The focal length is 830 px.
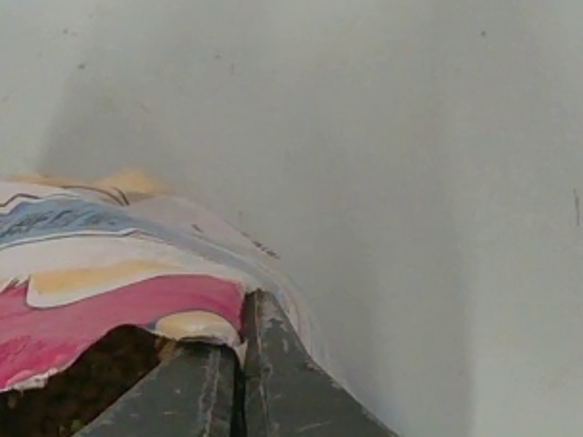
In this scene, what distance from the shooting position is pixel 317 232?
0.50 meters

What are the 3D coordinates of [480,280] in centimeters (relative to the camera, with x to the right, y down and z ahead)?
(10.9, 3.6, 48.9)

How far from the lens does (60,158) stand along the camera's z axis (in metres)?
0.53

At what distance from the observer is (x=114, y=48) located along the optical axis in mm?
576

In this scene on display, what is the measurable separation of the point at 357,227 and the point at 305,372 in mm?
405

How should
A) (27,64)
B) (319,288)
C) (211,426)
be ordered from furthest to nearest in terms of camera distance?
1. (27,64)
2. (319,288)
3. (211,426)

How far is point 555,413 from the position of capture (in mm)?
450

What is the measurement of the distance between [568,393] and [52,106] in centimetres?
36.7

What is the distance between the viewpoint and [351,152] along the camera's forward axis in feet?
1.75

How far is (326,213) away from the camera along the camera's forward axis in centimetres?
51.1

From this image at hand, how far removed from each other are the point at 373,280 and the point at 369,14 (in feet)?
0.69

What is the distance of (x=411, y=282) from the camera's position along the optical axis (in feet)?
1.60

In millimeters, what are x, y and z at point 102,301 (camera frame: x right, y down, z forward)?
(-31, 14, 133)

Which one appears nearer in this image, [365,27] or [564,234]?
[564,234]

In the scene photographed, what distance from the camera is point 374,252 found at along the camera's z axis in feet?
1.63

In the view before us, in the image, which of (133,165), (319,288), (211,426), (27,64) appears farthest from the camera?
(27,64)

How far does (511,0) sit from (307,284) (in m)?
0.27

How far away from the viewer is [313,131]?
542 millimetres

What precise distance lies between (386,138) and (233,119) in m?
0.10

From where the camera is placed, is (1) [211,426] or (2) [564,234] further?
(2) [564,234]

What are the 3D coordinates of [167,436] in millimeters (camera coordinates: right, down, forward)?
(-13, 22, 82)

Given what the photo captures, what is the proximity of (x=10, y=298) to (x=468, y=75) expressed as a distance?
0.47 m

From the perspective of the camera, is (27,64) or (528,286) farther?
(27,64)
